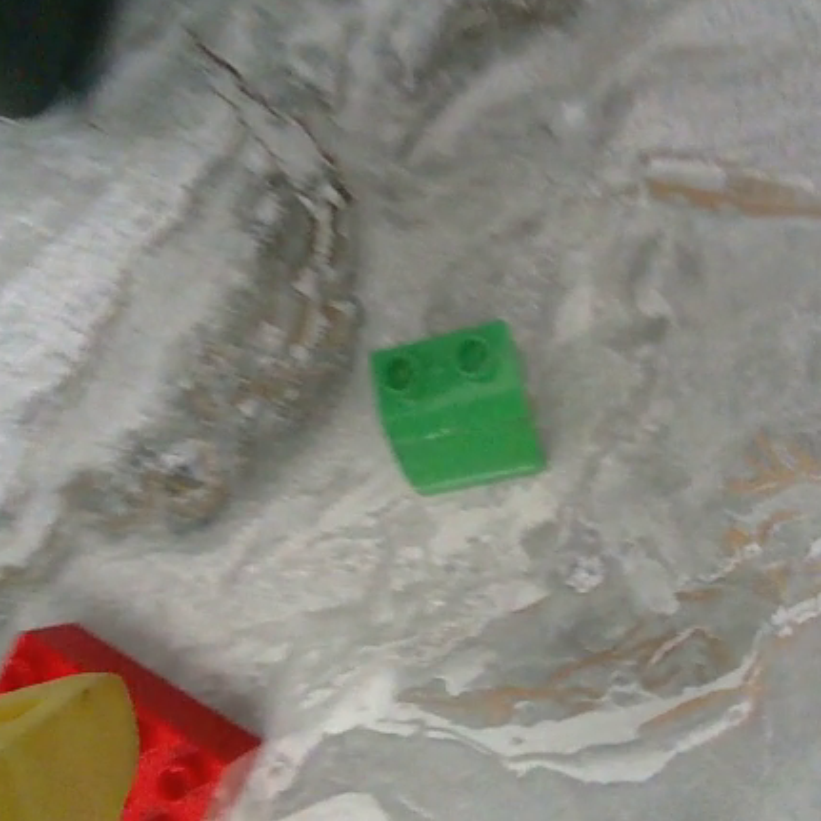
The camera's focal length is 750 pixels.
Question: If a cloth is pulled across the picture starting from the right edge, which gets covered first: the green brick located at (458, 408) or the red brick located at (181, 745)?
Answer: the green brick

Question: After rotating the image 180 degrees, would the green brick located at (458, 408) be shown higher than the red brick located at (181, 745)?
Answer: no

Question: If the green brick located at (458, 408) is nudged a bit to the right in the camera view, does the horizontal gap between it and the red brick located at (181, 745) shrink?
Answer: no

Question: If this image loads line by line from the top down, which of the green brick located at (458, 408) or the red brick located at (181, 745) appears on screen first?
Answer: the green brick

